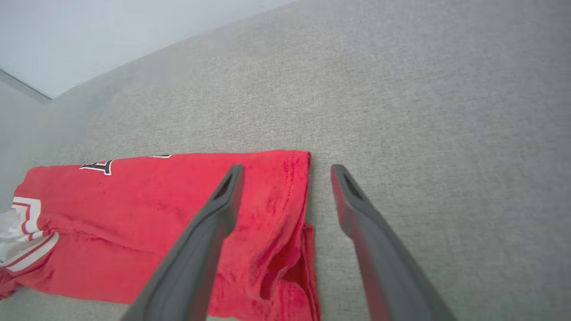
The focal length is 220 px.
Input: Quick one: the spot at (229, 63) or the spot at (458, 63), which is farther out from the camera? Reply in plain English.
Output: I think the spot at (229, 63).
Input: Report the depth value at the spot at (191, 68). A rough figure will do. Reply in plain English.
Output: It's roughly 32 cm from the lens.
Input: How far is the spot at (360, 246) to the spot at (191, 68)? A rough figure will do. Reply in plain English.
Output: Straight line: 34 cm.
Input: In this picture, how far from the camera is the spot at (138, 50)? A rough figure will do. Reply in plain English.
Output: Its depth is about 62 cm.
Input: From this vantage point, how far off is the spot at (157, 116)? A rough figure will do. Reply in plain English.
Output: Roughly 28 cm from the viewpoint.
Input: Estimate the distance between the camera and the spot at (289, 229). A rough figure will do. Reply in plain English.
Output: It's 16 cm away.
Input: Measure the straight-line distance from the spot at (157, 116) to the spot at (229, 63). A rough figure will do. Reply in plain English.
Output: ~12 cm
